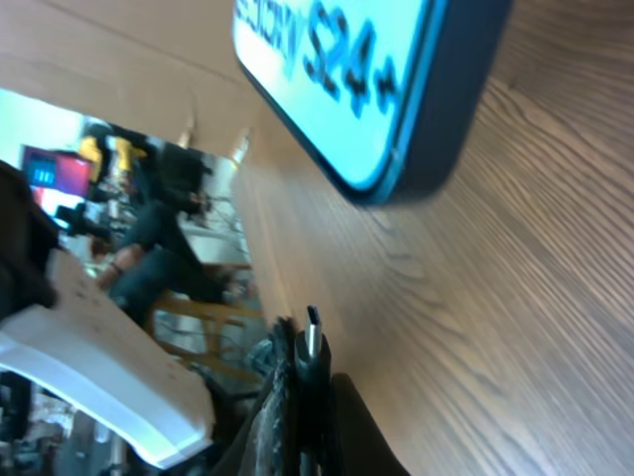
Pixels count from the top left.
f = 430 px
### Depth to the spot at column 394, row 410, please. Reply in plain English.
The photo places the spot at column 394, row 410 at a depth of 15.0 inches.

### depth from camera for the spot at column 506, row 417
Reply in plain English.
In camera coordinates, the spot at column 506, row 417 has a depth of 11.5 inches.

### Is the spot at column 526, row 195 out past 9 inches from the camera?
yes

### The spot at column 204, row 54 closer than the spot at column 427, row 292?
no

